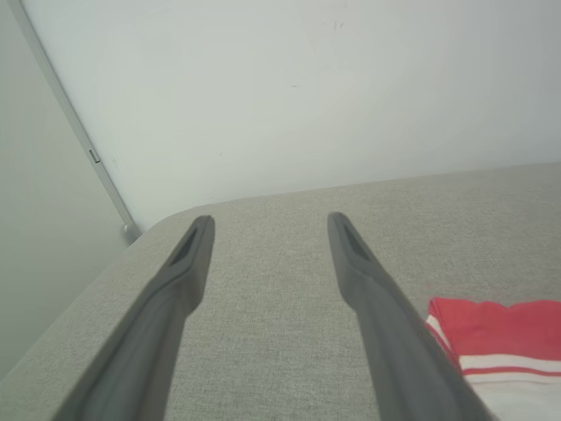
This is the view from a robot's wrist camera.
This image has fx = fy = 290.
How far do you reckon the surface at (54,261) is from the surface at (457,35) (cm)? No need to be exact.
about 100 cm
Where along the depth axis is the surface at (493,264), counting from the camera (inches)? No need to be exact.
about 10 in
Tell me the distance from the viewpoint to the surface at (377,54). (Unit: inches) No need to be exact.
about 21 in
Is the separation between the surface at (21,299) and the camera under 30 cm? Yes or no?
no
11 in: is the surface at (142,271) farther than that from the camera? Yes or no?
yes
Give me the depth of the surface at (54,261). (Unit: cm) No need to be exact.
about 69 cm
